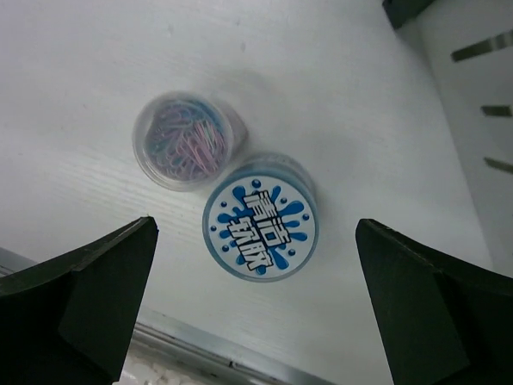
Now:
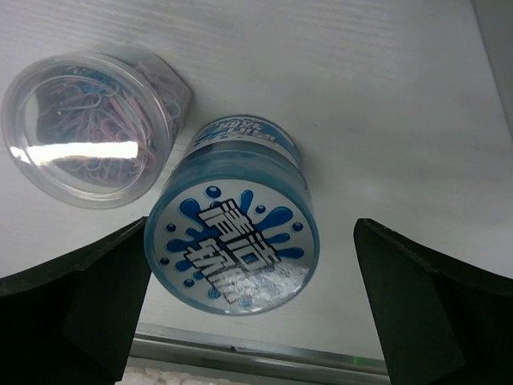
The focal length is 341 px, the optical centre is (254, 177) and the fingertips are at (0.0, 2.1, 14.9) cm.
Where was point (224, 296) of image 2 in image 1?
[247, 264]
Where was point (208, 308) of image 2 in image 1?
[234, 272]
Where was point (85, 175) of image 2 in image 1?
[167, 171]
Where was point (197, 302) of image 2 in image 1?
[227, 265]
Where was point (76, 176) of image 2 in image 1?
[162, 170]
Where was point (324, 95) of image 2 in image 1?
[336, 149]
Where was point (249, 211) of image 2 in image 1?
[276, 201]
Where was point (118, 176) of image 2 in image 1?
[189, 175]
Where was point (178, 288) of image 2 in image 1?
[217, 251]
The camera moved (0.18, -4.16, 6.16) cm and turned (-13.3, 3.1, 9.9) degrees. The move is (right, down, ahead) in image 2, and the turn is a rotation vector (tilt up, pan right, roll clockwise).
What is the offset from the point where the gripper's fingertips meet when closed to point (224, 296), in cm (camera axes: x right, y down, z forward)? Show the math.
Same point in image 1: (247, 264)
Lens distortion: small
Without the rotation = (247, 264) rotated by (13.3, -3.1, -9.9) degrees = (237, 185)
Shift in y = 185 - 296 = -111 px
Pixels from centre = 185 - 177 = 8 px
Depth = (focal length · move down - pixels from centre · move ahead) / shift = (341 · (-4.16) - 8 · 6.16) / (-111) = (-1418.56 - 49.28) / (-111) = -1467.84 / (-111) = 13.2 cm
Right of the camera = (x - centre x) · depth / focal length = (224 - 254) · 13.2 / 341 = -1.2 cm
Down from the camera = (y - centre y) · depth / focal length = (296 - 177) · 13.2 / 341 = 4.6 cm
From the fingertips = (right, down, depth) - fingertips = (-1.2, 4.6, 13.2) - (0.0, 2.1, 14.9) = (-1.2, 2.5, -1.7) cm
Between the fingers? maybe
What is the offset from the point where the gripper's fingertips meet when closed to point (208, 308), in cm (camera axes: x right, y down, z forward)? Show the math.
Same point in image 1: (234, 272)
Lens distortion: small
Without the rotation = (234, 272) rotated by (13.3, -3.1, -9.9) degrees = (226, 195)
Shift in y = 195 - 308 = -113 px
Pixels from centre = 195 - 177 = 18 px
Depth = (focal length · move down - pixels from centre · move ahead) / shift = (341 · (-4.16) - 18 · 6.16) / (-113) = (-1418.56 - 110.88) / (-113) = -1529.44 / (-113) = 13.5 cm
Right of the camera = (x - centre x) · depth / focal length = (208 - 254) · 13.5 / 341 = -1.8 cm
Down from the camera = (y - centre y) · depth / focal length = (308 - 177) · 13.5 / 341 = 5.2 cm
From the fingertips = (right, down, depth) - fingertips = (-1.8, 5.2, 13.5) - (0.0, 2.1, 14.9) = (-1.8, 3.1, -1.4) cm
Between the fingers? maybe
